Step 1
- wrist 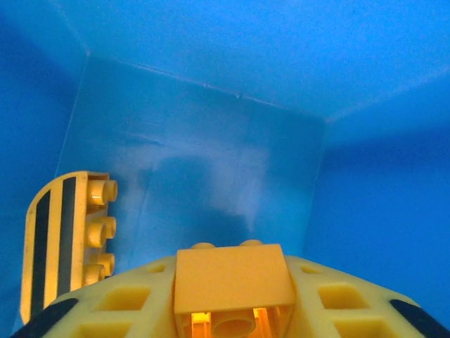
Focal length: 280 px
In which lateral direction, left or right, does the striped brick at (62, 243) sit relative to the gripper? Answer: left
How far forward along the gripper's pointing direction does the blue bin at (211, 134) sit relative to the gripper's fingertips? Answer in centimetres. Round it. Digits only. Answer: 6
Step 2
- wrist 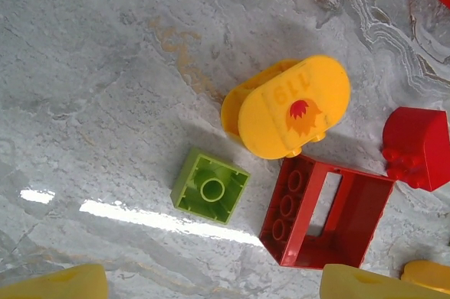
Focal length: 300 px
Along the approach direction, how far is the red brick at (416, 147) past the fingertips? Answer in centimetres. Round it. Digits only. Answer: 10
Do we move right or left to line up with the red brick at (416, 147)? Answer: right
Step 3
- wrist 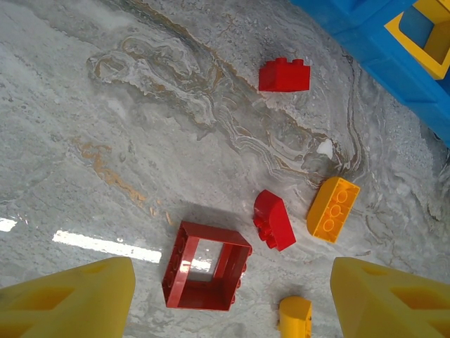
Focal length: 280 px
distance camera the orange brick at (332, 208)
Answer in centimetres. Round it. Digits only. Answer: 28
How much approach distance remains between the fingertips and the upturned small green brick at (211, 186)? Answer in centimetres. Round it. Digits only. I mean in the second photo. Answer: 8
